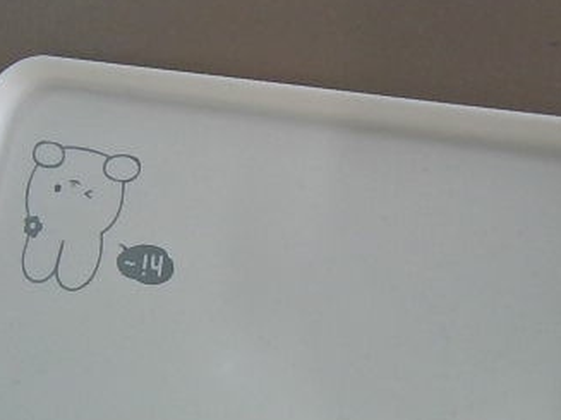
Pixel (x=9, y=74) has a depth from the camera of 0.367 m.
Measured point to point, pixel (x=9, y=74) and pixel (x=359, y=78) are 0.165 m apart.
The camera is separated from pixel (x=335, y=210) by 0.300 m.
